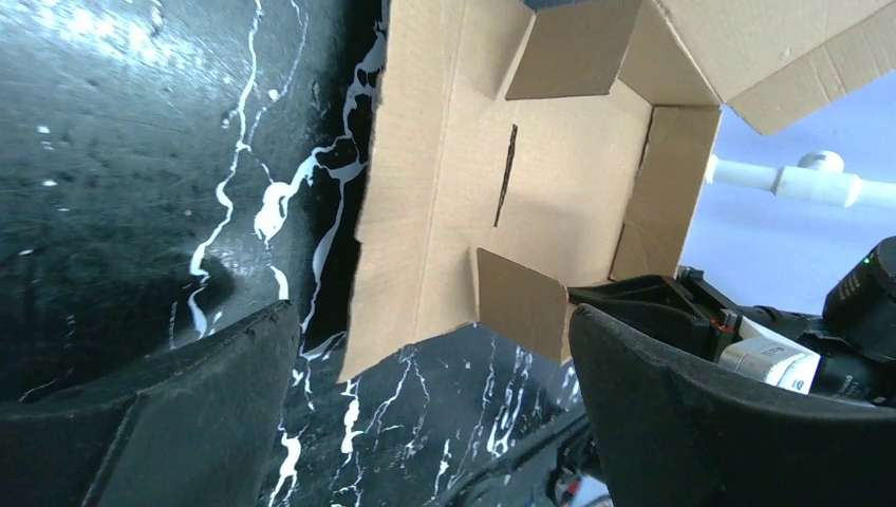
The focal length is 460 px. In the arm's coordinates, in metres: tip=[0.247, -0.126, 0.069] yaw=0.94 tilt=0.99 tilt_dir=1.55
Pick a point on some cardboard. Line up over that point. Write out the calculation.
Cardboard: at (548, 113)
Where the gripper would land: (354, 281)
Error right in the picture: about 0.177 m
Error up in the picture: about 0.050 m
Picture right, in the arm's axes = (cos(yaw), sin(yaw)) = (cos(0.94), sin(0.94)) = (0.590, 0.808)
Picture up, in the arm's axes = (-sin(yaw), cos(yaw)) = (-0.808, 0.590)
Move = error right * picture right + error up * picture up = 0.177 * (0.590, 0.808) + 0.050 * (-0.808, 0.590) = (0.064, 0.173) m
Target = tip + move = (0.247, -0.126) + (0.064, 0.173) = (0.311, 0.047) m
Distance to move = sqrt(0.064^2 + 0.173^2) = 0.184 m
Already lined up (within 0.02 m)? 0.184 >= 0.02, so no
